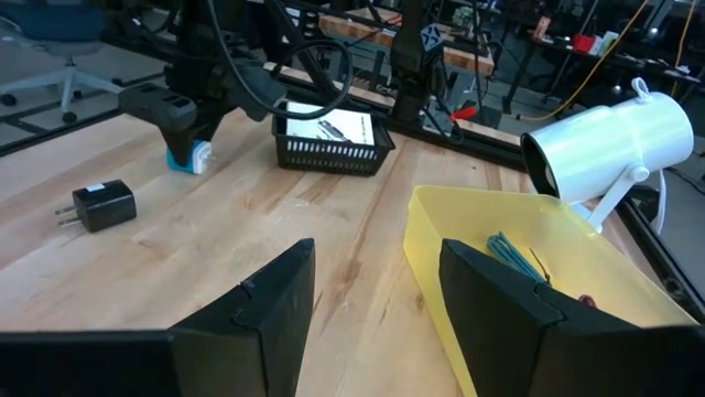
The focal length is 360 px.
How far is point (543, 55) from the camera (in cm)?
388.9
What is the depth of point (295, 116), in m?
0.38
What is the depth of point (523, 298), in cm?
6.7
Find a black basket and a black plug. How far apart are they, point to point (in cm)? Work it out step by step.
Black basket: at (304, 153), depth ≈ 44.3 cm
Black plug: at (104, 207), depth ≈ 30.3 cm
Offset in the image plane ≈ 16.6 cm
Depth offset = 44.3 - 30.3 = 14.0 cm
Straight-line distance = sqrt(offset in the image plane^2 + depth offset^2) = sqrt(16.6^2 + 14.0^2) = 21.7 cm
